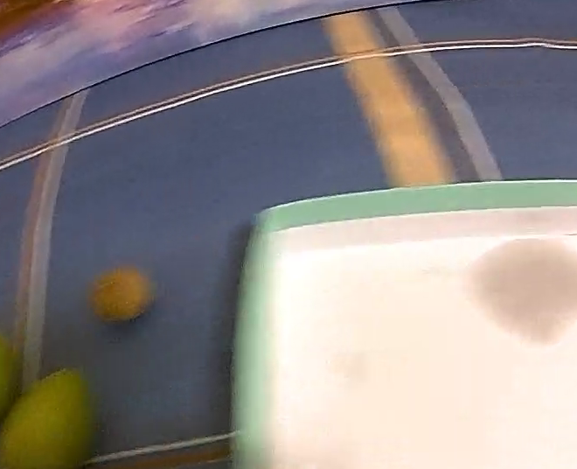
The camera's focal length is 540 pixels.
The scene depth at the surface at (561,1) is 36.4 cm.
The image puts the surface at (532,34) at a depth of 33.1 cm.
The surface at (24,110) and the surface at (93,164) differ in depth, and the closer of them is the surface at (93,164).
